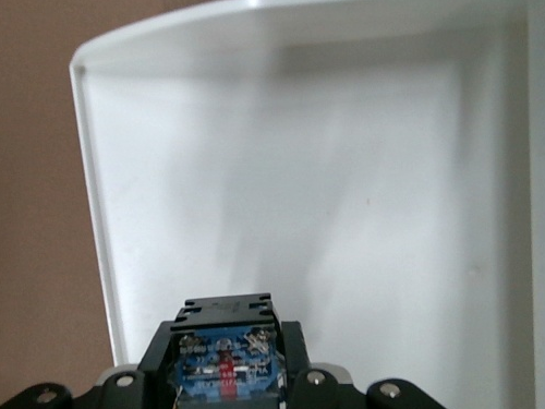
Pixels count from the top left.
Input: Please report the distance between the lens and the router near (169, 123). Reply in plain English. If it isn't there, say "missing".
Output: missing
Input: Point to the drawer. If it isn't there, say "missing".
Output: (319, 197)
